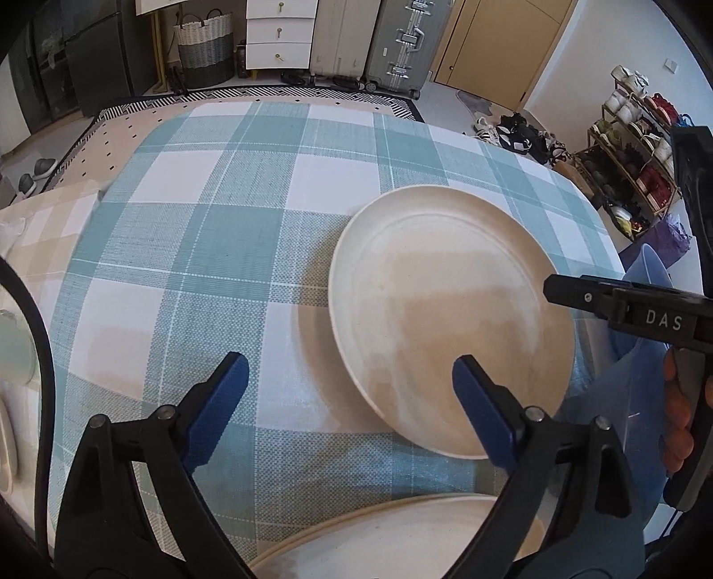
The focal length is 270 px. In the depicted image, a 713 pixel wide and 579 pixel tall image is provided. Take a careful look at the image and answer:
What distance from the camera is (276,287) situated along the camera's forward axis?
19.5 centimetres

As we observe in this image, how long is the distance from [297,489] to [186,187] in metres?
0.274

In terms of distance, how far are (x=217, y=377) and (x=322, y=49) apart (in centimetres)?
176.1

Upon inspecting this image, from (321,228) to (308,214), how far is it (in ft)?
0.063

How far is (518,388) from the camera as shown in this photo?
0.183 metres

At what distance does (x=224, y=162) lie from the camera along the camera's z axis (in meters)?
0.250

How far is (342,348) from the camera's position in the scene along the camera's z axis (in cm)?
15.7

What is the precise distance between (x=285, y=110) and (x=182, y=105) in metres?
1.438

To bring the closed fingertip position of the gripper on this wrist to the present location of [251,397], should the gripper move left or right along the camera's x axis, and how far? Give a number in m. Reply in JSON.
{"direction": "left", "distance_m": 0.062}

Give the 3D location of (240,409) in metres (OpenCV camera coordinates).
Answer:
(-0.068, 0.082, 0.150)

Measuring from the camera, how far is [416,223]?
237 mm

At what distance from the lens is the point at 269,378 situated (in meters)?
0.163

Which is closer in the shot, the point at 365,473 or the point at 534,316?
the point at 365,473

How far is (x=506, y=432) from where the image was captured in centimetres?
6.2

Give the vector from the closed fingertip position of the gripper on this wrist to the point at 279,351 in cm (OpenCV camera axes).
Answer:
(-4.6, 1.2, 4.3)

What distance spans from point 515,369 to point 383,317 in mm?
125

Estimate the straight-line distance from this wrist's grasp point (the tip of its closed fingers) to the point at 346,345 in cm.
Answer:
3.6

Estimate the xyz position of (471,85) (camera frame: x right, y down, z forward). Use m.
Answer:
(1.075, -1.716, 1.788)

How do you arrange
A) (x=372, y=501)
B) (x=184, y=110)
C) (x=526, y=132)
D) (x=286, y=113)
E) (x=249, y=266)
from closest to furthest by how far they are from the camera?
(x=372, y=501)
(x=249, y=266)
(x=286, y=113)
(x=184, y=110)
(x=526, y=132)

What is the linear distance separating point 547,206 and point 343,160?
320mm

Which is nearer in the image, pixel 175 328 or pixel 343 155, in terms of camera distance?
pixel 175 328

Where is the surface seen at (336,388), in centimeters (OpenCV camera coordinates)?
(-0.9, 7.0, 16.9)

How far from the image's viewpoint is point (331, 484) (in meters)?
0.139

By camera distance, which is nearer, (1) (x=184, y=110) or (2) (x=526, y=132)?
(1) (x=184, y=110)

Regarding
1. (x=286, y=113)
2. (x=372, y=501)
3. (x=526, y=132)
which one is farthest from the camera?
(x=526, y=132)

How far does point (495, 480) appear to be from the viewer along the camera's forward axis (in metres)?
0.151

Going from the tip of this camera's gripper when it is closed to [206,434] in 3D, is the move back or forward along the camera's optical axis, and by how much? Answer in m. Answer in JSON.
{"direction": "back", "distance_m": 0.063}
